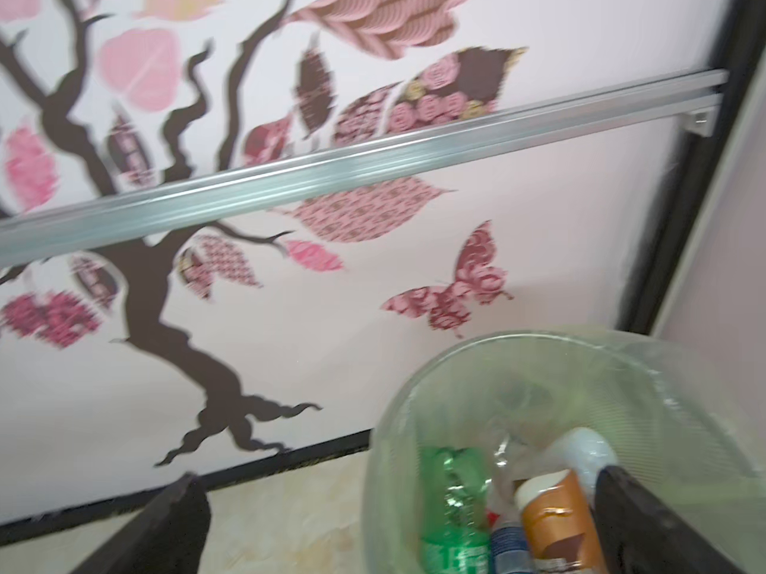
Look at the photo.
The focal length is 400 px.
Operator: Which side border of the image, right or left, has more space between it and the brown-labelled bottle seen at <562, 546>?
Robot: left
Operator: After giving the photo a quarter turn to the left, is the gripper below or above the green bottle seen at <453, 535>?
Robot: below
